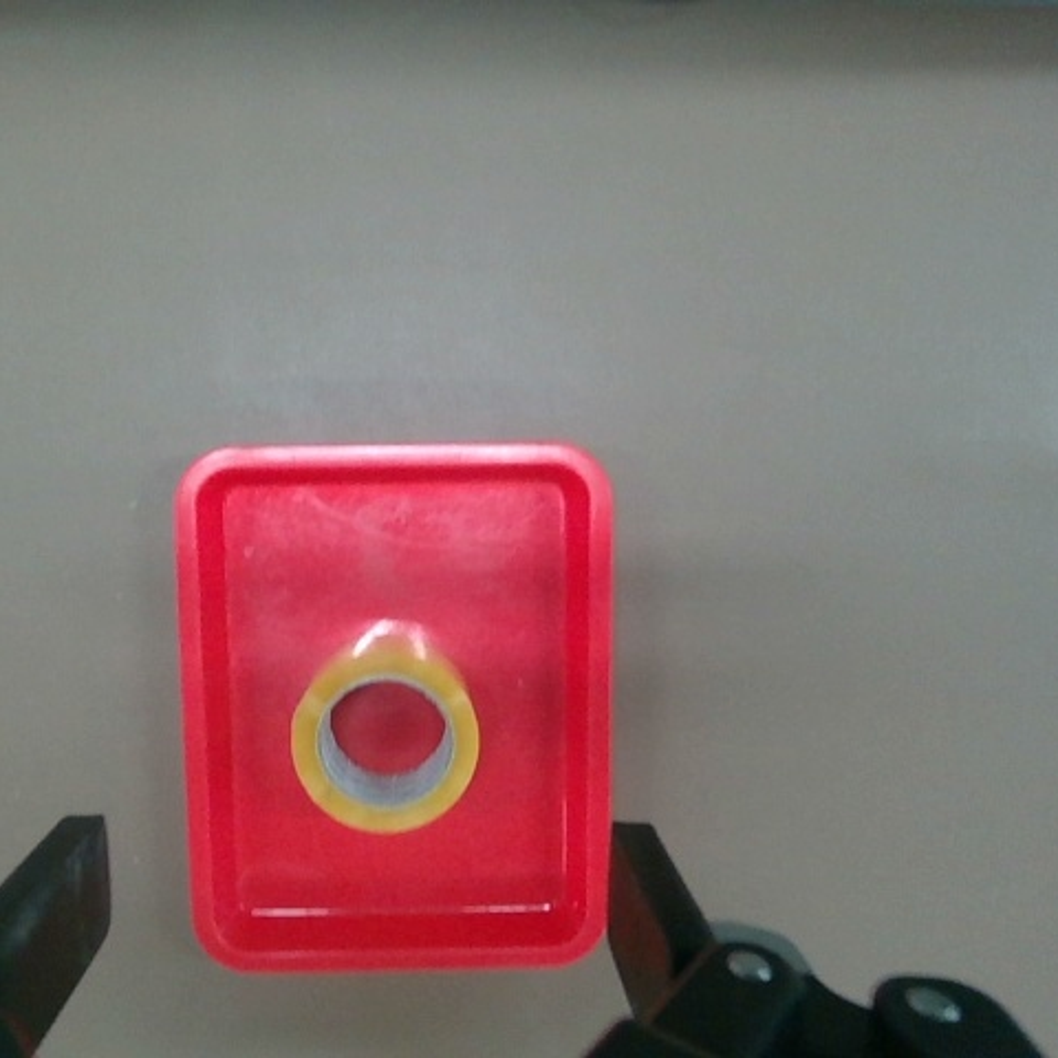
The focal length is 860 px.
The tray width? (in metres) A rough figure will do.
=> 0.26 metres
